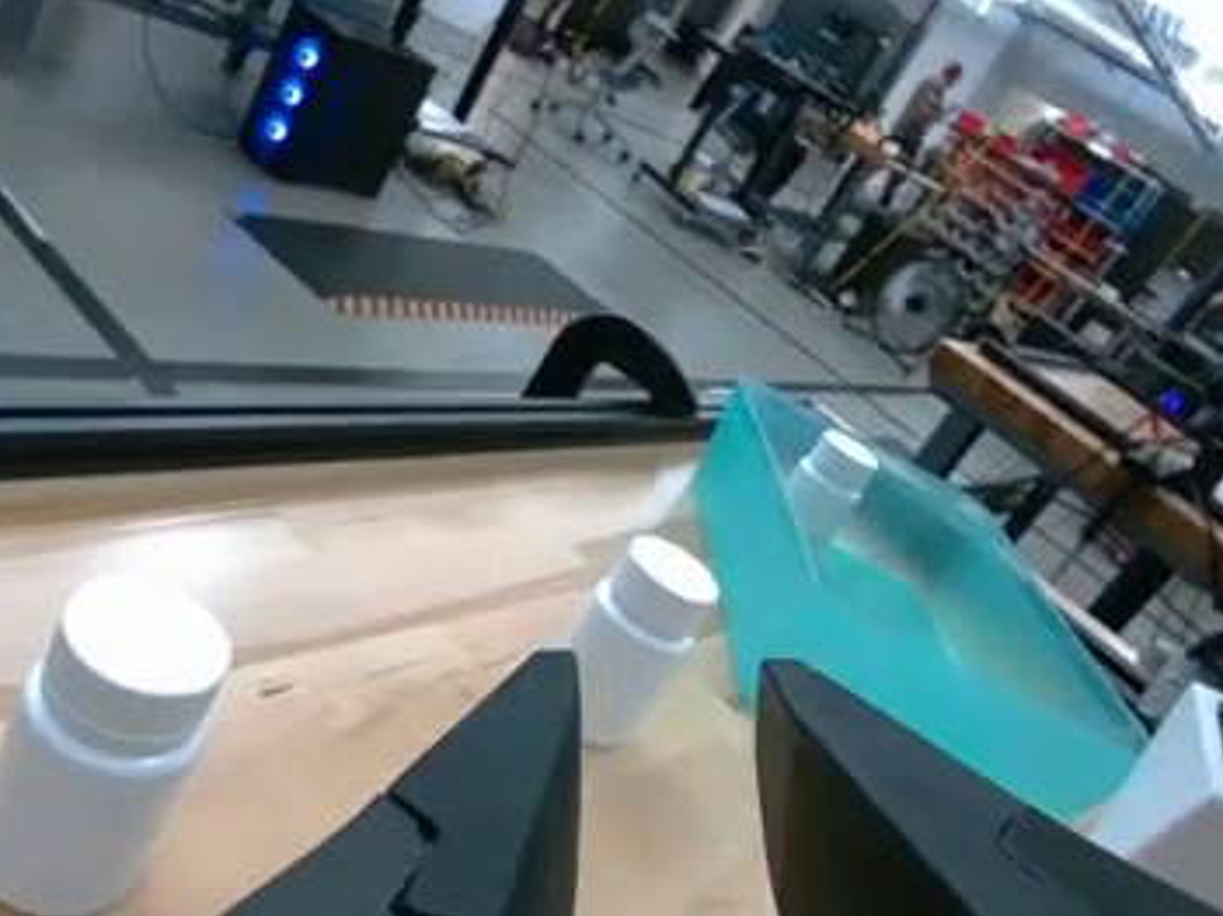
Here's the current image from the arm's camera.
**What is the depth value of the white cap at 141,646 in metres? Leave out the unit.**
0.235

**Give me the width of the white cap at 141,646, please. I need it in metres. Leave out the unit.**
0.033

